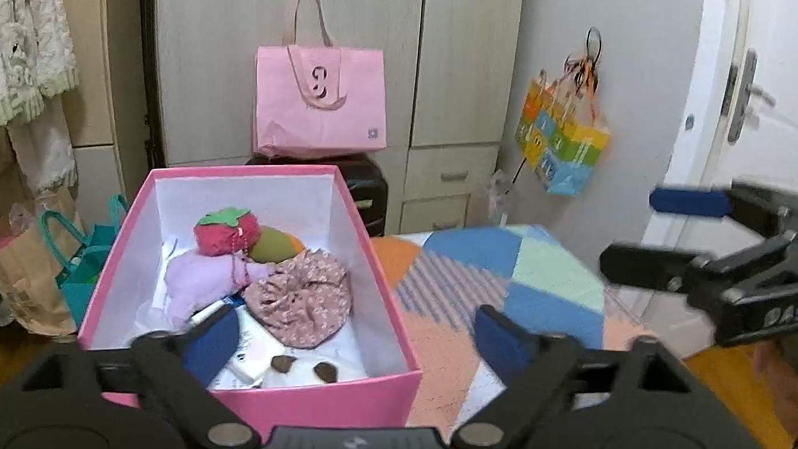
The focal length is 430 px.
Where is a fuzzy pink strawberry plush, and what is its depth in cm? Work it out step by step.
Pixel: (228, 231)
Edge pixels: (223, 208), (230, 253)
Size in the image = sqrt((230 - 223)^2 + (253 - 208)^2) = 46 px
True size: about 4.3 cm
Depth = focal length * true size / size in the image = 430 * 4.3 / 46 = 40.2 cm
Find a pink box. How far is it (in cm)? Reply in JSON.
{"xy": [307, 202], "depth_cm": 47.4}
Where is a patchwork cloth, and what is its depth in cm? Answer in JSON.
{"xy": [441, 277], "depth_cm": 48.9}
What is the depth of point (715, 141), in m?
0.694
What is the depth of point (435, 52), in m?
1.151
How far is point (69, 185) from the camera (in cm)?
106.3
